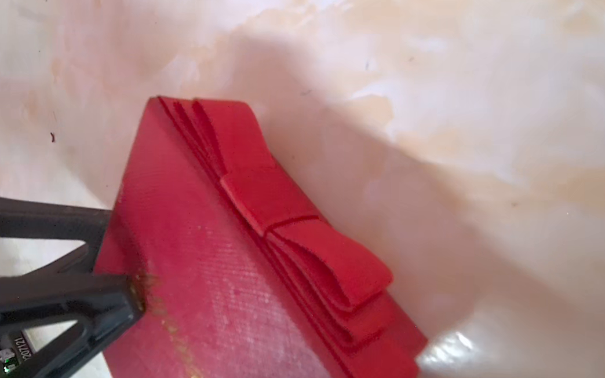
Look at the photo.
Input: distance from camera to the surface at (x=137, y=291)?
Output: I'd estimate 108 millimeters.
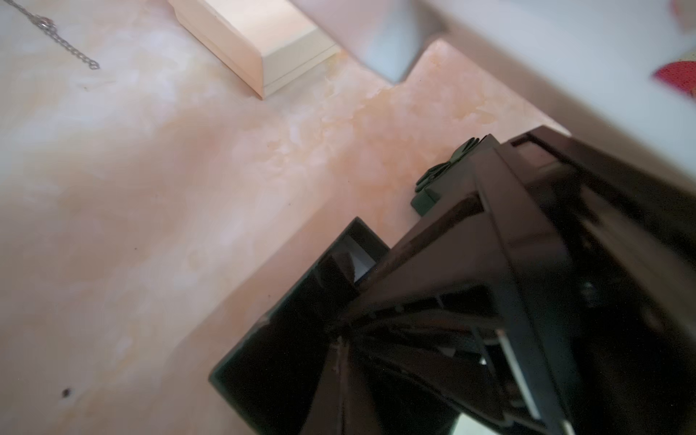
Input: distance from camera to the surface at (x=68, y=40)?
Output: I'd estimate 149 millimeters.
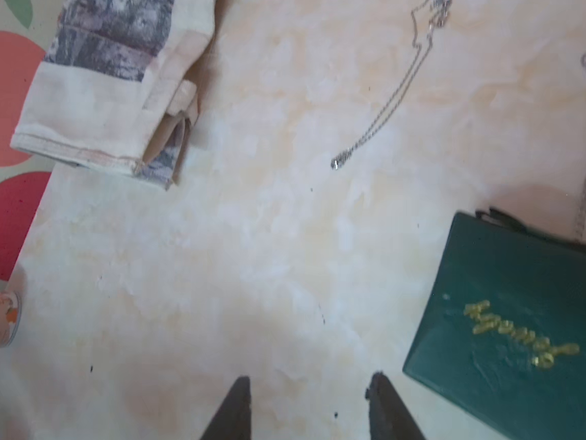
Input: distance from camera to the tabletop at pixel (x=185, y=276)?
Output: I'd estimate 333 millimeters.
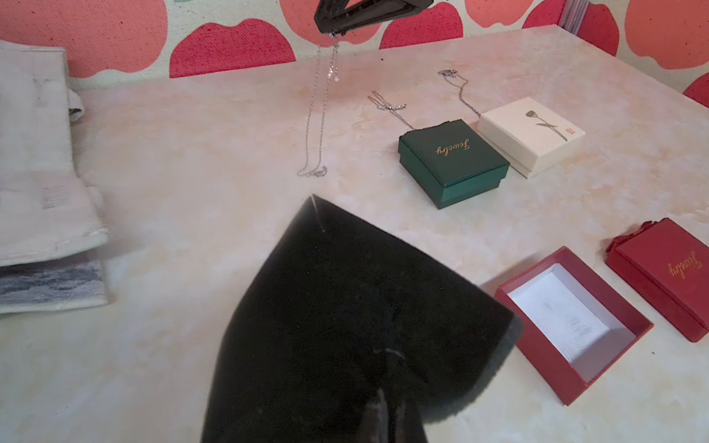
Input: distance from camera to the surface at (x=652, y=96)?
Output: I'd estimate 535 millimeters.
